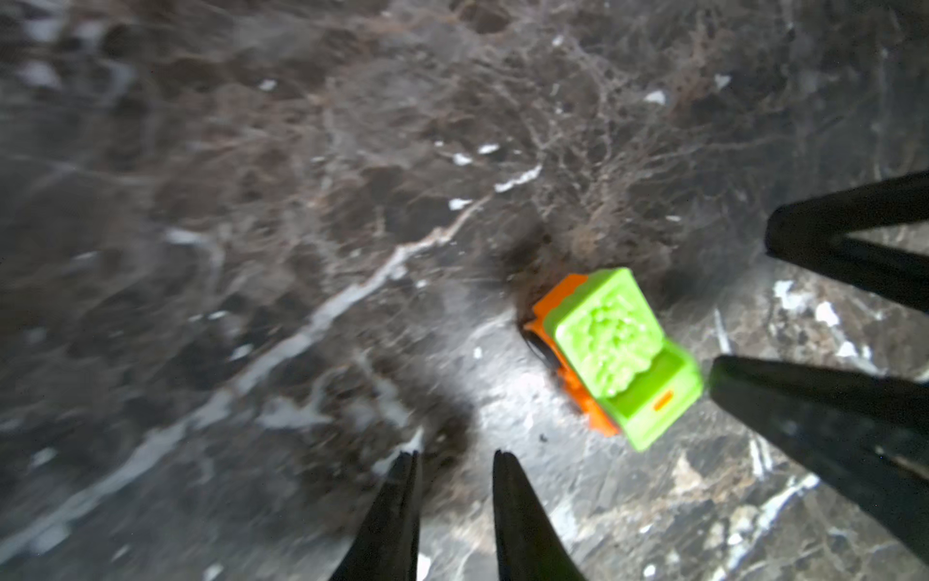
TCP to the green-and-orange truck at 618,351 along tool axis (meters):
0.006
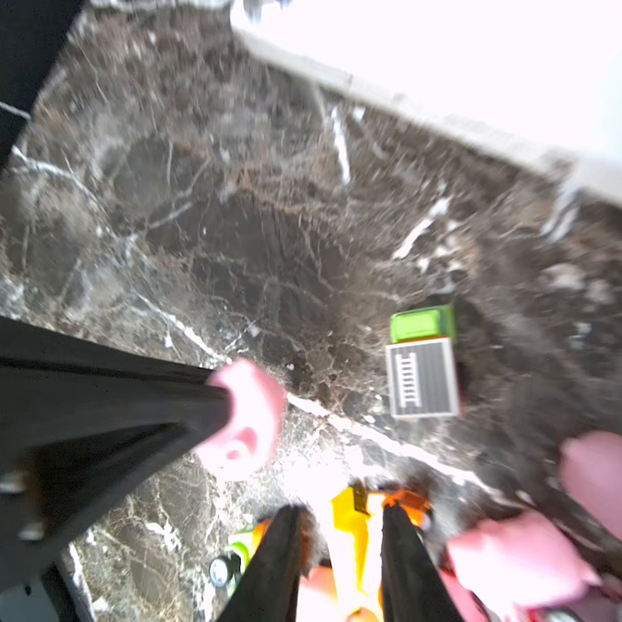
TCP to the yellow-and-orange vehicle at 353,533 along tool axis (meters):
0.038
